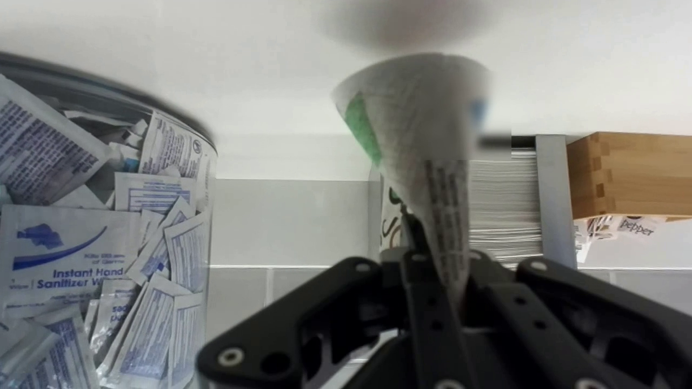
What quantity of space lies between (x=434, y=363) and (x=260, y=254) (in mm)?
399

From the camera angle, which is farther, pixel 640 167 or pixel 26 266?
pixel 640 167

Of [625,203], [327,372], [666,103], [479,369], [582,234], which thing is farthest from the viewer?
[582,234]

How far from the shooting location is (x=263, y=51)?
0.597ft

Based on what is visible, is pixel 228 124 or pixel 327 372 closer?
pixel 327 372

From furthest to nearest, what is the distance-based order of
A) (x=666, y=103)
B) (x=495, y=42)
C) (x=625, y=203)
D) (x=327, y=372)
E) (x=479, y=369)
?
(x=625, y=203), (x=666, y=103), (x=495, y=42), (x=327, y=372), (x=479, y=369)

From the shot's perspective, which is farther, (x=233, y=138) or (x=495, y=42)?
(x=233, y=138)

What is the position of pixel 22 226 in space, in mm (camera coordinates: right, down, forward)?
(-148, 14, 180)

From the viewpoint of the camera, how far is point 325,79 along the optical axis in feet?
0.683

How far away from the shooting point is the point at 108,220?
204 millimetres

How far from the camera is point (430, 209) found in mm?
124

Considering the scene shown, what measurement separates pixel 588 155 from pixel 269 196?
0.315m

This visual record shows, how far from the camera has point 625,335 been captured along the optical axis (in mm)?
99

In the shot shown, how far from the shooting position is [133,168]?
0.718ft

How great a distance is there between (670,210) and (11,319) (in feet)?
1.286

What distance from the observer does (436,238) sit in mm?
123

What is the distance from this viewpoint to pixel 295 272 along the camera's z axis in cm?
45.6

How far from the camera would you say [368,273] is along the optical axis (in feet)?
0.384

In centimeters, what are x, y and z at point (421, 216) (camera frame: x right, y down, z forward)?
(2.3, 0.7, 12.7)

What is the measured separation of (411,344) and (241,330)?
1.55 inches

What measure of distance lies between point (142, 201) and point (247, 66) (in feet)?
0.314

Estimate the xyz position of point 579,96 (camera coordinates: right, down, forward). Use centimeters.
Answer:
(13.2, -5.7, 22.7)

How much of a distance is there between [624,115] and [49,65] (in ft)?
1.080
